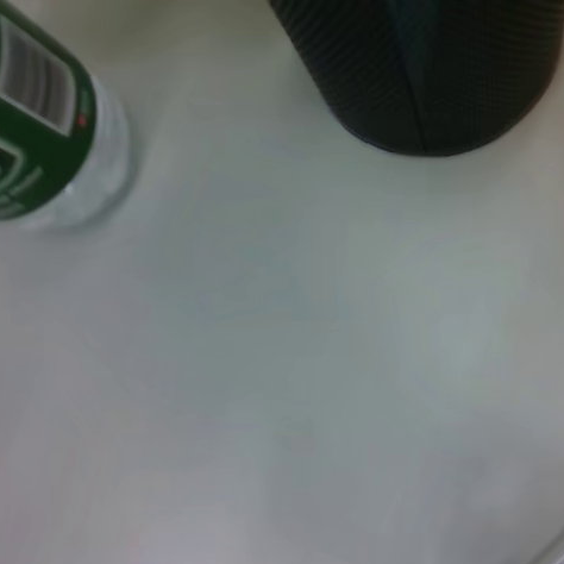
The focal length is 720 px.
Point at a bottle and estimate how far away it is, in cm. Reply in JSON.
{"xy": [33, 130], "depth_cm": 18.7}
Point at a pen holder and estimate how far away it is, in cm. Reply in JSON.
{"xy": [428, 70], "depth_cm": 17.1}
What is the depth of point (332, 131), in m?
0.231
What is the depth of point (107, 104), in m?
0.218
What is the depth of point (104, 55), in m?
0.249
